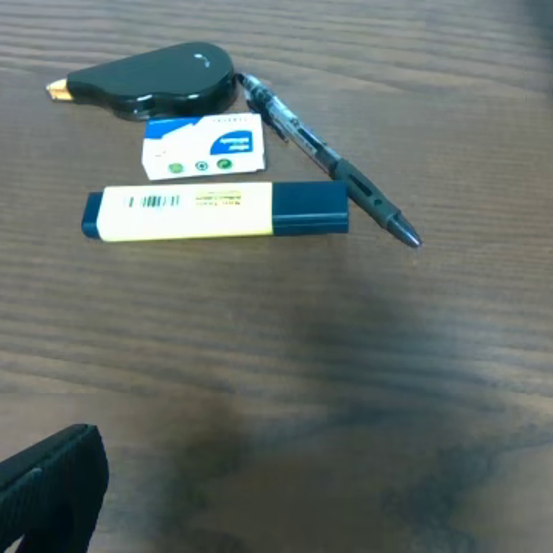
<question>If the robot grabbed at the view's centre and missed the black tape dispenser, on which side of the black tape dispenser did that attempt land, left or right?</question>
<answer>right</answer>
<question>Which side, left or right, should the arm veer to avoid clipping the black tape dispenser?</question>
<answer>right</answer>
